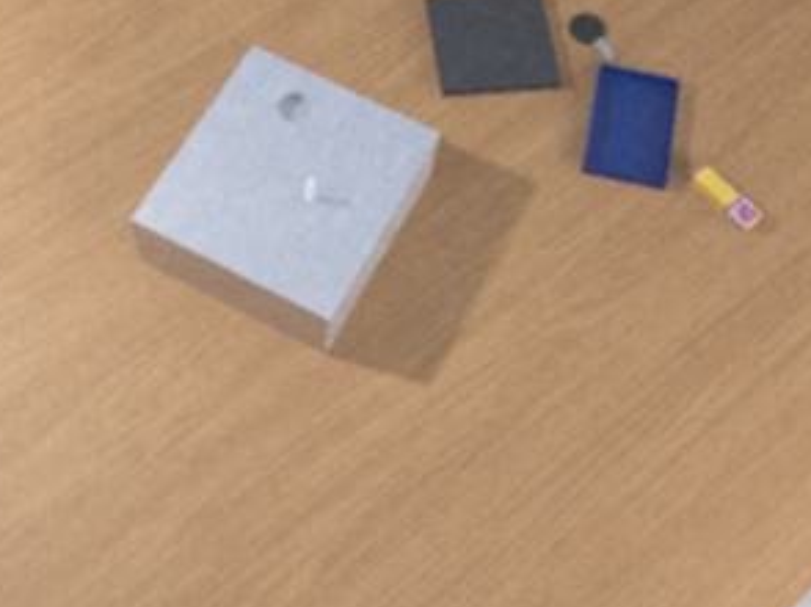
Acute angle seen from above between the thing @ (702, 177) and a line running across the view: 48 degrees
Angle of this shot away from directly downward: 25 degrees
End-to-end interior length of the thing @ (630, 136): 9 centimetres
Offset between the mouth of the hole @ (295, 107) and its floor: 1 centimetre
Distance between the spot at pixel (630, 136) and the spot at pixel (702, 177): 6 centimetres
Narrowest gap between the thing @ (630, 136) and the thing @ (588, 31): 1 centimetre
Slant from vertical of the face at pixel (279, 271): 90 degrees
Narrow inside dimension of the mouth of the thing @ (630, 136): 6 centimetres
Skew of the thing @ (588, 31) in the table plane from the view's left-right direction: 58 degrees
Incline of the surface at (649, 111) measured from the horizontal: 0 degrees
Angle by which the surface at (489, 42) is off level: 0 degrees
